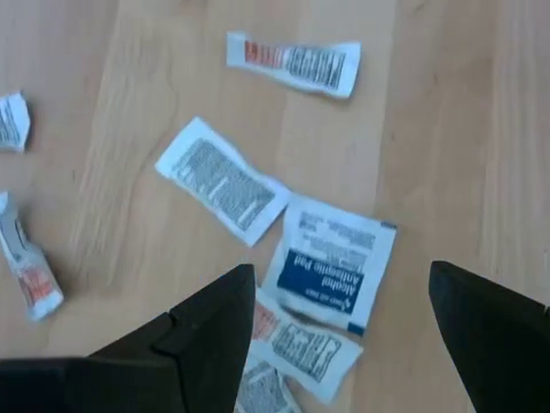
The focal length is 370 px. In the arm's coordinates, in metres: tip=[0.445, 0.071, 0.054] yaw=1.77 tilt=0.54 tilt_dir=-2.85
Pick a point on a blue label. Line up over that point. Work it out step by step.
Blue label: pixel (329, 285)
Where the gripper would land: (336, 277)
Error right in the image ≈ -0.004 m
Error up in the image ≈ -0.003 m
Image right, in the arm's axes = (cos(yaw), sin(yaw)) = (cos(1.77), sin(1.77)) = (-0.198, 0.980)
Image up, in the arm's axes = (-sin(yaw), cos(yaw)) = (-0.980, -0.198)
Move = error right × image right + error up × image up = -0.004 × (-0.198, 0.980) + (-0.003) × (-0.980, -0.198) = (0.004, -0.003) m
New position = tip + move = (0.445, 0.071) + (0.004, -0.003) = (0.449, 0.068) m
Length of the move = √(0.004² + (-0.003)²) = 0.005 m
Lined up before moving (within 0.02 m)? 0.005 < 0.02, so yes
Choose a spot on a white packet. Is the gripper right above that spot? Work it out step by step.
White packet: pixel (314, 68)
Where the gripper would land: (336, 277)
Error right in the image ≈ -0.009 m
Error up in the image ≈ 0.097 m
Image right, in the arm's axes = (cos(yaw), sin(yaw)) = (cos(1.77), sin(1.77)) = (-0.198, 0.980)
Image up, in the arm's axes = (-sin(yaw), cos(yaw)) = (-0.980, -0.198)
Move = error right × image right + error up × image up = -0.009 × (-0.198, 0.980) + 0.097 × (-0.980, -0.198) = (-0.093, -0.028) m
New position = tip + move = (0.445, 0.071) + (-0.093, -0.028) = (0.352, 0.043) m
Length of the move = √((-0.093)² + (-0.028)²) = 0.097 m
Lined up (within 0.02 m)? 0.097 ≥ 0.02, so no
